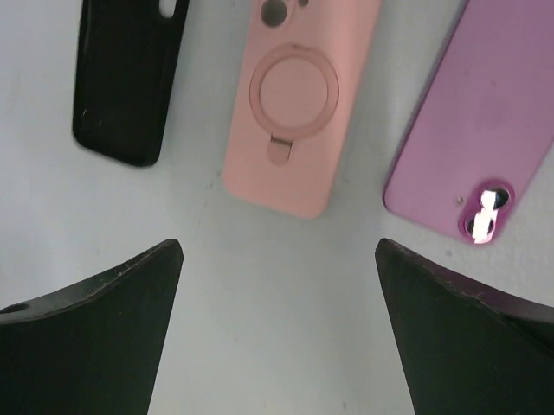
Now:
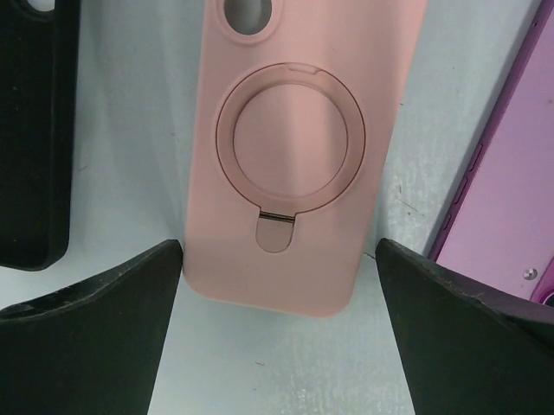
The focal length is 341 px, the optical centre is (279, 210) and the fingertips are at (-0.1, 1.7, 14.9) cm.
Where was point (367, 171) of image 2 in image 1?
[338, 115]
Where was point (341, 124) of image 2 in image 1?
[324, 83]
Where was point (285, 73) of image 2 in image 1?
[291, 50]
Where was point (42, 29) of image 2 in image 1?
[165, 27]
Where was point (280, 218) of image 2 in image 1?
[283, 142]
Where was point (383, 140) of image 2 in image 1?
[350, 94]
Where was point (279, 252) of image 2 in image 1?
[281, 165]
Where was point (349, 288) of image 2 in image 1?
[325, 198]
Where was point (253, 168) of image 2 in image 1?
[269, 109]
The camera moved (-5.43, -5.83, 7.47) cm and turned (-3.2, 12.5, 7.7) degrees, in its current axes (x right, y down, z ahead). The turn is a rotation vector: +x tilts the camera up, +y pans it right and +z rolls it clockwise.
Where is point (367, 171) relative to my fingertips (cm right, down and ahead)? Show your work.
In image 1: (338, 115)
Lens distortion: small
With the camera's turn undone = (338, 115) rotated by (3.2, -12.5, -7.7) degrees = (249, 93)
Disparity in x = 249 - 367 = -118 px
Pixels from centre = 249 - 279 = -30 px
Depth = (focal length * move right - pixels from centre * move ahead) / disparity = (341 * (-5.43) - (-30) * 7.47) / (-118) = (-1851.63 - (-224.1)) / (-118) = -1627.53 / (-118) = 13.8 cm
Right of the camera = (x - centre x) * depth / focal length = (367 - 279) * 13.8 / 341 = 3.6 cm
Down from the camera = (y - centre y) * depth / focal length = (171 - 210) * 13.8 / 341 = -1.6 cm
Offset = (right, down, depth) - fingertips = (3.6, -1.6, 13.8) - (-0.1, 1.7, 14.9) = (3.7, -3.3, -1.1) cm
If I closed now, would that point be between the fingertips? no
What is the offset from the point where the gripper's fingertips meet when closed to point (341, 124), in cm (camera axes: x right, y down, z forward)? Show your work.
In image 1: (324, 83)
Lens distortion: small
With the camera's turn undone = (324, 83) rotated by (3.2, -12.5, -7.7) degrees = (230, 61)
Disparity in x = 230 - 341 = -111 px
Pixels from centre = 230 - 279 = -49 px
Depth = (focal length * move right - pixels from centre * move ahead) / disparity = (341 * (-5.43) - (-49) * 7.47) / (-111) = (-1851.63 - (-366.03)) / (-111) = -1485.6 / (-111) = 13.4 cm
Right of the camera = (x - centre x) * depth / focal length = (341 - 279) * 13.4 / 341 = 2.4 cm
Down from the camera = (y - centre y) * depth / focal length = (124 - 210) * 13.4 / 341 = -3.4 cm
Offset = (right, down, depth) - fingertips = (2.4, -3.4, 13.4) - (-0.1, 1.7, 14.9) = (2.5, -5.1, -1.5) cm
If I closed now, would that point be between the fingertips? no
